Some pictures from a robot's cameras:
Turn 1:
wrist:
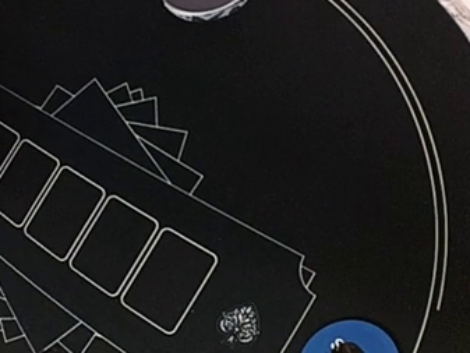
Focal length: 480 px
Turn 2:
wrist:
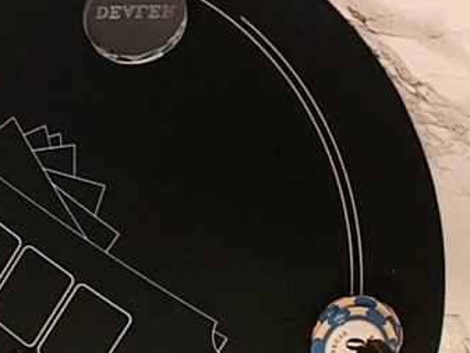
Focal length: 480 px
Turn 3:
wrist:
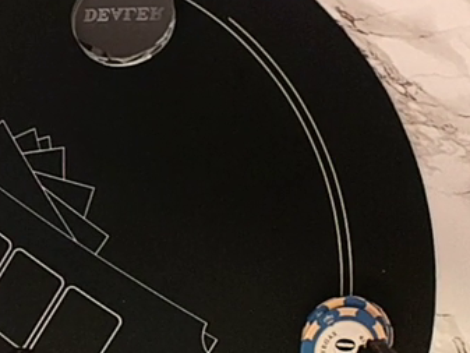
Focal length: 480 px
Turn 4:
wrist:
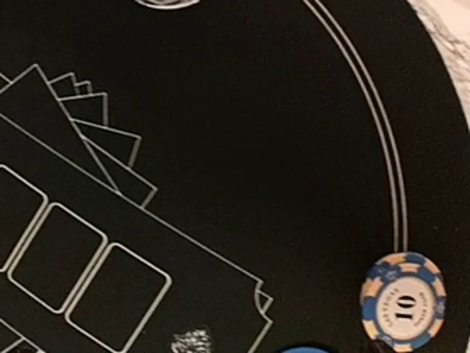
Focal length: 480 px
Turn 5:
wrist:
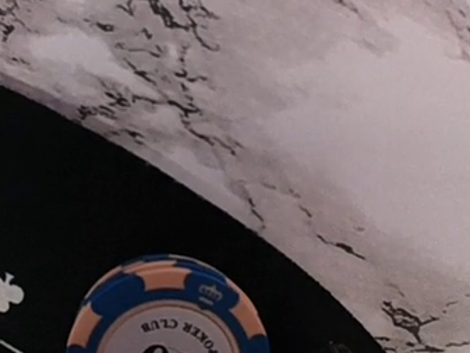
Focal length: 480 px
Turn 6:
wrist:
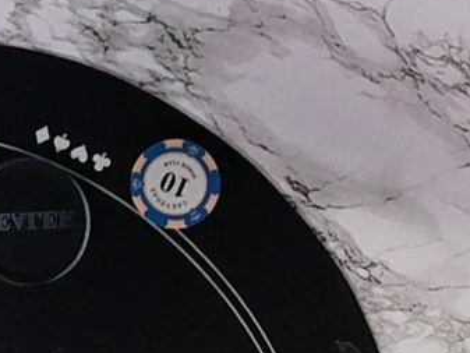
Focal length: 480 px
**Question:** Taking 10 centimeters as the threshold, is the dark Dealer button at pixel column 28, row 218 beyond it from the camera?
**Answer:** Yes.

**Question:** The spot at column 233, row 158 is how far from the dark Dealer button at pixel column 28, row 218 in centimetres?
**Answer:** 10.1

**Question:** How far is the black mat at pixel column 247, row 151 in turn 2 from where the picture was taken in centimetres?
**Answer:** 24.7

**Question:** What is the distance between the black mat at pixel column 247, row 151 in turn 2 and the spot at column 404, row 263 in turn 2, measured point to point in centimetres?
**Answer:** 10.0

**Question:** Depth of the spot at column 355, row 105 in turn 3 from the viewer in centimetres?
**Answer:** 25.5

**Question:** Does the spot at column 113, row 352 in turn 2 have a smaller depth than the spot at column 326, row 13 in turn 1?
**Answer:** Yes.

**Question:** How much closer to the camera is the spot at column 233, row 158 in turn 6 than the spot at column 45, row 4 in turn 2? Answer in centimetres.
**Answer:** 3.7

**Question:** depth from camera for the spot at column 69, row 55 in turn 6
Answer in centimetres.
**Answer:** 23.2

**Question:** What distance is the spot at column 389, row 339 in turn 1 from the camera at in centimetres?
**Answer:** 20.9

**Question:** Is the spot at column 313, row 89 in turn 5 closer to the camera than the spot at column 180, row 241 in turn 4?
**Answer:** Yes.

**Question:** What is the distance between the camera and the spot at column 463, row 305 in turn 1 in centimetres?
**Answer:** 20.9

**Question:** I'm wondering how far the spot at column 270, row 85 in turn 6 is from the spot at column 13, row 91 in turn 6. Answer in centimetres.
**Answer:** 13.1

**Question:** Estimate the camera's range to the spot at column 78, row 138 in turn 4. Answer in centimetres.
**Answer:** 22.6

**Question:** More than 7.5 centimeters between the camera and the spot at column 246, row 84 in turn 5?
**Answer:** Yes.

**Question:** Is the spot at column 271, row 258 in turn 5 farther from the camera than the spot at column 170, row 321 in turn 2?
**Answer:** No.

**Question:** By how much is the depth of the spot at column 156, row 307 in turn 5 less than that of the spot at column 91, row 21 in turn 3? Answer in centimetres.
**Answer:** 16.7

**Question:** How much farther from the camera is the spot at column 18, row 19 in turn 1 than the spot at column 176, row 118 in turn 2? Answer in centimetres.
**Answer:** 4.7

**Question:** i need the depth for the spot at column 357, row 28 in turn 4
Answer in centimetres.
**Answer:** 24.2

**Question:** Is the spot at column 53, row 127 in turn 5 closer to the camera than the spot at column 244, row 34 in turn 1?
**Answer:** Yes.

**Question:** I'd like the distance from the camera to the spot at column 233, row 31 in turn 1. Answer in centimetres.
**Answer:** 26.7

